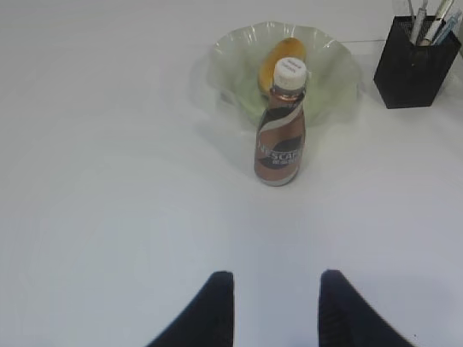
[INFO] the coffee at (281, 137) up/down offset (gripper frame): Down: 3.7 centimetres.
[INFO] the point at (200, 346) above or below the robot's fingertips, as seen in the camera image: Below.
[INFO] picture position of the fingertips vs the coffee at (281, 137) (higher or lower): Lower.
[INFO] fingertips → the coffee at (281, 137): 34.7 centimetres.
